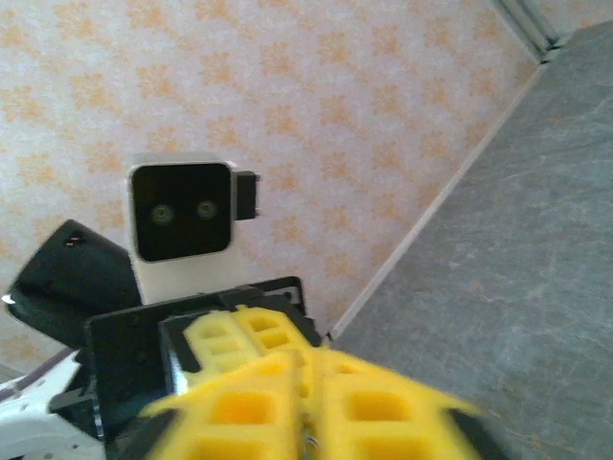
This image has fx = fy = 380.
The z-distance from the camera to the point at column 160, row 192 is 14.7 cm.
Between the point at column 188, row 200 and the point at column 529, row 120, the object deeper in the scene is the point at column 529, row 120.
The z-distance from the camera to the point at column 564, row 30 is 62.6 cm.
The vector from the point at column 118, row 236 to the point at column 540, row 335 has a length of 59.7 cm.
Straight-line distance, the point at column 14, row 340 to the point at column 564, row 30: 103.6 cm.
The actual distance between the point at column 529, row 120 and the point at column 188, row 200 is close to 57.3 cm.
Judging by eye, the point at column 14, row 340 is 59.0 cm from the camera.
